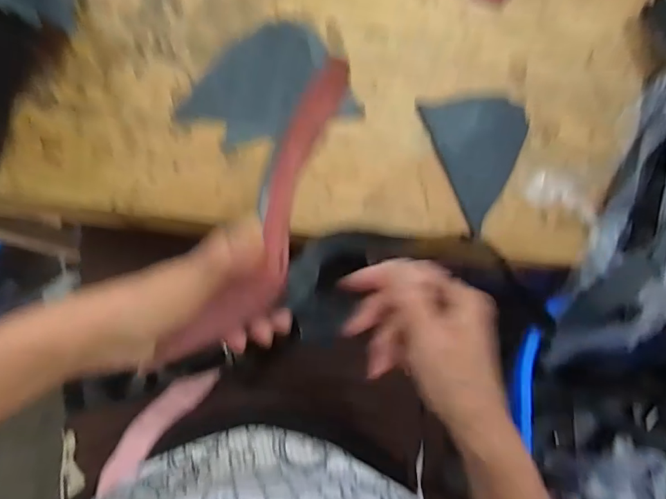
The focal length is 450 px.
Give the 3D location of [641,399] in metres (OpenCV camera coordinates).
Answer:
(0.360, 0.175, 0.536)

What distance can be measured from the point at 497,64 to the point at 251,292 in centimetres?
35.4

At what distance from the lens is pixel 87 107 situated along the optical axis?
390 mm

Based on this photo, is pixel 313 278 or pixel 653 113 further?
pixel 653 113

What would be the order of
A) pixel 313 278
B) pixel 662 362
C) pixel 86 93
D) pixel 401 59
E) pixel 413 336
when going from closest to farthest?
pixel 413 336 → pixel 313 278 → pixel 86 93 → pixel 401 59 → pixel 662 362

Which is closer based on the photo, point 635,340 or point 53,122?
point 53,122

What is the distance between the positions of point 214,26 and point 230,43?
2.7cm

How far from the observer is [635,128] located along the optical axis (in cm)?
46.2

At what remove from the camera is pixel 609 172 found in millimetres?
456

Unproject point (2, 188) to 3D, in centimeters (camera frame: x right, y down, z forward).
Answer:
(-27.3, -5.1, 36.6)

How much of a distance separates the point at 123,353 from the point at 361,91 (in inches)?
12.07

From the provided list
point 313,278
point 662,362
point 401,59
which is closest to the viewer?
point 313,278

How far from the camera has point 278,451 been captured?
0.35m

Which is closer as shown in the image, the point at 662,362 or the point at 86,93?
the point at 86,93

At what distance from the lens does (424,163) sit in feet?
1.41

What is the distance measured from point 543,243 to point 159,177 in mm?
366

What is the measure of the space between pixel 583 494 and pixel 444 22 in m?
0.60

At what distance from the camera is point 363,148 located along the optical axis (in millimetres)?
425

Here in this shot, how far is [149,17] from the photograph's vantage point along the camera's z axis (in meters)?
0.41

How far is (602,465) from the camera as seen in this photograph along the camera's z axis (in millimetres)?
571

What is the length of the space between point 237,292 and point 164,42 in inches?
10.80

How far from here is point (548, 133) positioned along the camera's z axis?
17.81 inches

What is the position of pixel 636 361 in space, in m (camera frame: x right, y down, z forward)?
(0.342, 0.126, 0.515)
